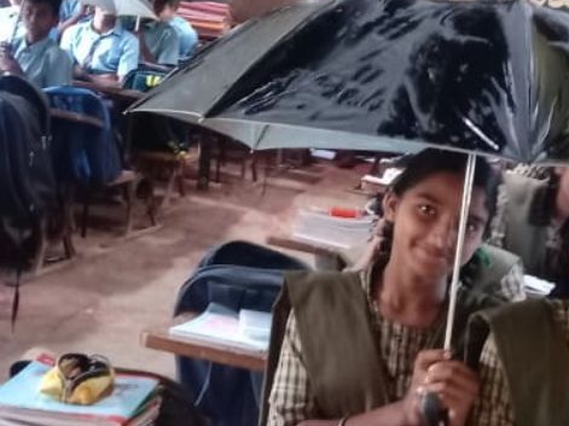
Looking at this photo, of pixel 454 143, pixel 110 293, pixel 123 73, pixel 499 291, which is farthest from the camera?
pixel 123 73

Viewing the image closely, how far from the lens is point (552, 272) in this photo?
338 centimetres

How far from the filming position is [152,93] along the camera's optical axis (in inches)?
69.4

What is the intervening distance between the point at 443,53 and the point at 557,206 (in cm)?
183

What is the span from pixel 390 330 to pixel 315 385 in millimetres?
167

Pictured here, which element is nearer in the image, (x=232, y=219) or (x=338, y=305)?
(x=338, y=305)

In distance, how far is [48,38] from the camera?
250 inches

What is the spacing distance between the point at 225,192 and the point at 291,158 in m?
2.18

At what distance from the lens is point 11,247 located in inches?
225

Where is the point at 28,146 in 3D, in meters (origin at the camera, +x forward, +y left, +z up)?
(4.88, 1.13, 0.29)

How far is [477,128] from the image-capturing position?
1419 millimetres

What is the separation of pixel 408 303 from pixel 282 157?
8457 millimetres

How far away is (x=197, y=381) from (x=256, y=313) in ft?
1.05

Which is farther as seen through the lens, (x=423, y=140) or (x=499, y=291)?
(x=499, y=291)

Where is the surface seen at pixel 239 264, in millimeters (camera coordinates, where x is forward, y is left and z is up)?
(2759, 111, -128)

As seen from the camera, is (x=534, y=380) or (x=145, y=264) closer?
(x=534, y=380)

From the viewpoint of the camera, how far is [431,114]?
1447mm

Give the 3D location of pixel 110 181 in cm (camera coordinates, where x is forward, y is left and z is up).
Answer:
(612, 96, 17)

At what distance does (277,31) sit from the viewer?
1695 mm

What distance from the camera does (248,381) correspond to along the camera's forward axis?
2648 mm

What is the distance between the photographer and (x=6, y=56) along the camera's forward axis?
6184mm

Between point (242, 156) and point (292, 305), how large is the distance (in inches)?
314

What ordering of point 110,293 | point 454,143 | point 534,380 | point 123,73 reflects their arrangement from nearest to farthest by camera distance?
point 454,143, point 534,380, point 110,293, point 123,73
